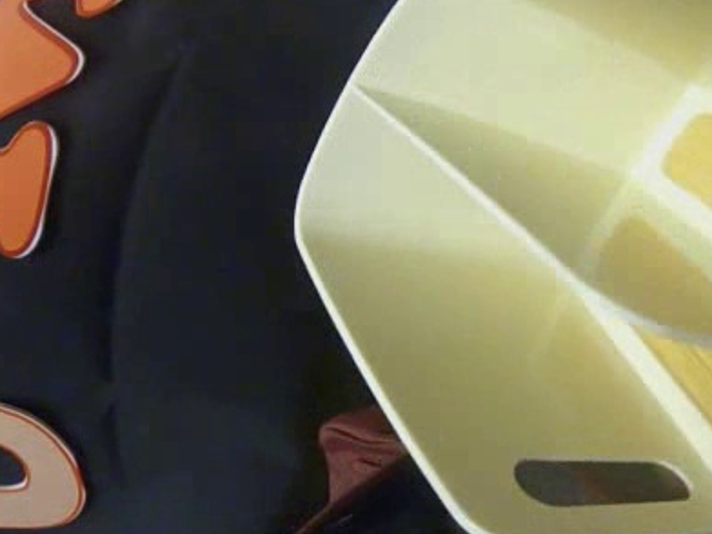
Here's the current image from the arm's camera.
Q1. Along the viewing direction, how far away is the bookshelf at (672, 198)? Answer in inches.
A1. I'd estimate 11.3 in.

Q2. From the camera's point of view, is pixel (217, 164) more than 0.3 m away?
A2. yes

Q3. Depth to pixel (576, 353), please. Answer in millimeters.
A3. Close to 282 mm.

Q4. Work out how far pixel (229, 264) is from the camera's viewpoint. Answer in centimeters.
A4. Its depth is about 54.4 cm.

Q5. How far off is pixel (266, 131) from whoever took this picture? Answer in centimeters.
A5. Estimated at 50.2 cm.

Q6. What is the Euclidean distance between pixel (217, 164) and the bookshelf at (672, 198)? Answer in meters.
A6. That's roughly 0.374 m.

